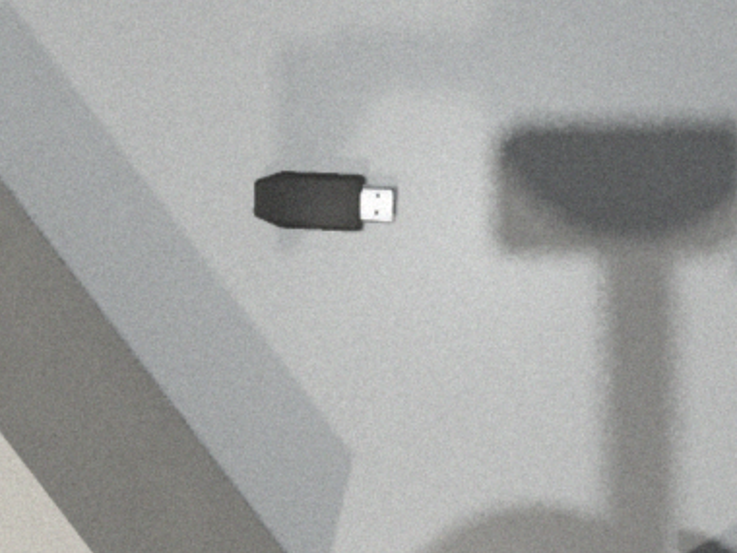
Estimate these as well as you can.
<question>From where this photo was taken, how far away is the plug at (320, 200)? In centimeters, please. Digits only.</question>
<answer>20.2</answer>
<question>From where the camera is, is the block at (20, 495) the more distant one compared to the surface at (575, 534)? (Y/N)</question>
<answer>N.</answer>
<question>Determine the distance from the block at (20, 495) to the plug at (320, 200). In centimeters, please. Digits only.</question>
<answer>8.3</answer>
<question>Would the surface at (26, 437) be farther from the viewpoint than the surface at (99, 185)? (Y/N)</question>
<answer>N.</answer>
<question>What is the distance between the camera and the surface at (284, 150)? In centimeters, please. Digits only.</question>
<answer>21.0</answer>
